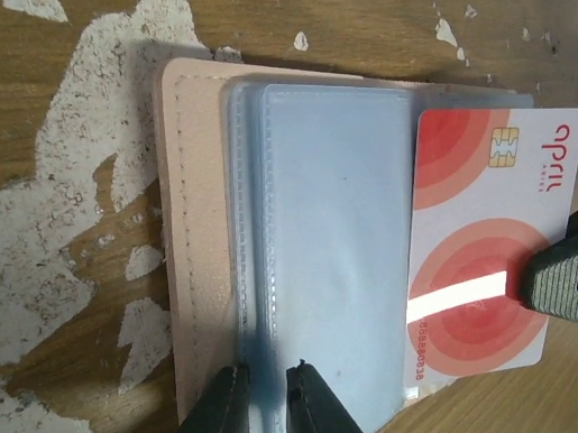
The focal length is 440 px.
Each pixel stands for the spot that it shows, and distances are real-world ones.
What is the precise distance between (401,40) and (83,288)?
0.111 metres

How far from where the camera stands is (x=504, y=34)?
0.179 metres

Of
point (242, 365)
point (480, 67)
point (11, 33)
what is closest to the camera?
point (11, 33)

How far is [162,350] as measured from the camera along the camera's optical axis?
86 mm

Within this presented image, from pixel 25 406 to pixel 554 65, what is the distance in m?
0.249

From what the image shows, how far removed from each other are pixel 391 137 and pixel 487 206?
4.2 centimetres

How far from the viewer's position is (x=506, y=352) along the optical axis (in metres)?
0.151

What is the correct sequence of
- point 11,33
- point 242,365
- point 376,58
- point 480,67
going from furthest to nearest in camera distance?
1. point 480,67
2. point 376,58
3. point 242,365
4. point 11,33

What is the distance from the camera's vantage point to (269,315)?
9.2 cm

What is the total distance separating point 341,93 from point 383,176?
0.083ft

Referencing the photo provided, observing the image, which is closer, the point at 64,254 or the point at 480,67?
the point at 64,254

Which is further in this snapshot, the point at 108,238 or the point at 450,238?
the point at 450,238

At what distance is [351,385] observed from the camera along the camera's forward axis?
0.114m

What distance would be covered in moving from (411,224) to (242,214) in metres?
0.058

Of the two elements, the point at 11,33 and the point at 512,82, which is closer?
the point at 11,33

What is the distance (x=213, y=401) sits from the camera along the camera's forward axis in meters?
0.073

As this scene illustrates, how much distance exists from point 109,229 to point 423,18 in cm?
11.6

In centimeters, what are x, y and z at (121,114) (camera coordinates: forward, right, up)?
(7.8, -3.0, 1.8)

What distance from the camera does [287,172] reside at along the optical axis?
9.1cm

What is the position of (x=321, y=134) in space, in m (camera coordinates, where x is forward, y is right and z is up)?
(0.096, 0.007, 0.018)

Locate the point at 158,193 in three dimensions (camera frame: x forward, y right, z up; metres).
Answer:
(0.084, -0.025, 0.004)

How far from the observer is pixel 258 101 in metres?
0.085

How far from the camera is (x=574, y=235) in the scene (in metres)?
0.144
